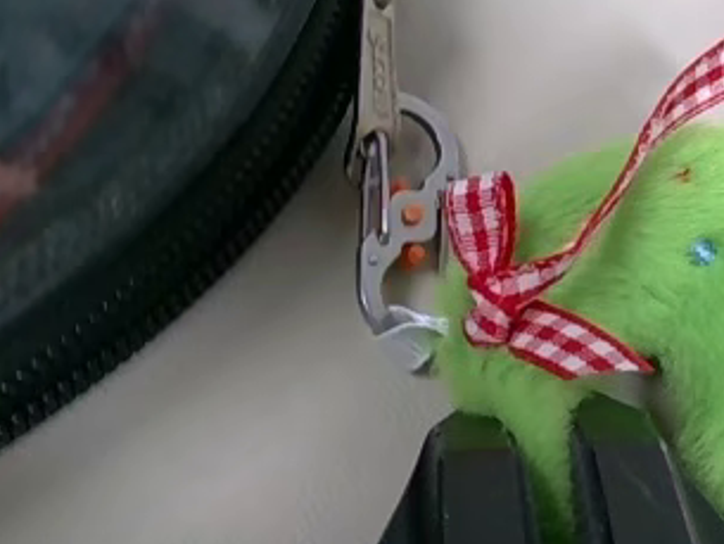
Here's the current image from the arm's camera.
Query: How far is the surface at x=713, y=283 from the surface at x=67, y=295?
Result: Best guess: 0.065m.
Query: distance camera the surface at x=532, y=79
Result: Its depth is about 0.130m.
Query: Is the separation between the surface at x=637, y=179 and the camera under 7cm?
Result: No
